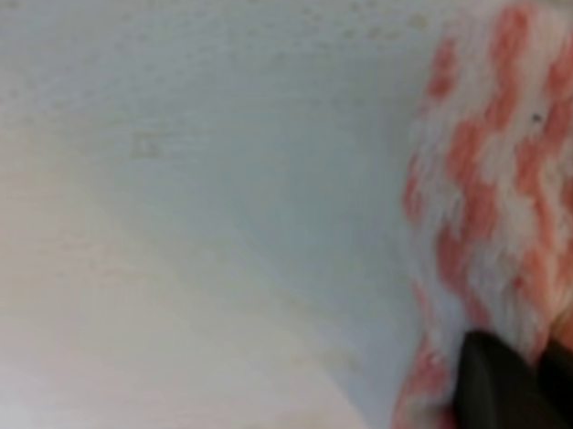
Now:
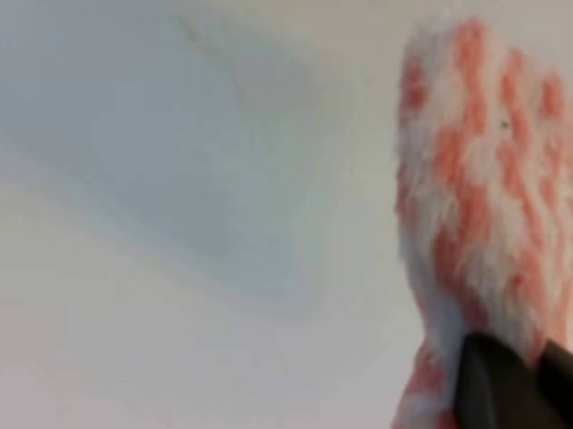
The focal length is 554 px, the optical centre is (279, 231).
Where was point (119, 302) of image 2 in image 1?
out of view
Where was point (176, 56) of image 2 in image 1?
out of view
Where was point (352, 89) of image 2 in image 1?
out of view
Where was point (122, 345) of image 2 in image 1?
out of view
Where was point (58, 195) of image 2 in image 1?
out of view
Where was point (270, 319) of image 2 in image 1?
out of view
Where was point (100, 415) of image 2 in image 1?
out of view
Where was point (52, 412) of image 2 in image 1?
out of view
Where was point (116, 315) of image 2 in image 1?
out of view
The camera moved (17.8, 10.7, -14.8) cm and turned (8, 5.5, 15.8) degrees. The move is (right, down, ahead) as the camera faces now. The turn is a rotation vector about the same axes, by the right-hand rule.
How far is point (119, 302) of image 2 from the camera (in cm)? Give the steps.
Same point in image 1: out of view, so can't triangulate
Estimated depth ≈ 27.2 cm
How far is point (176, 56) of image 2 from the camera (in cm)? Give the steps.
Same point in image 1: out of view, so can't triangulate
Estimated depth ≈ 27.8 cm
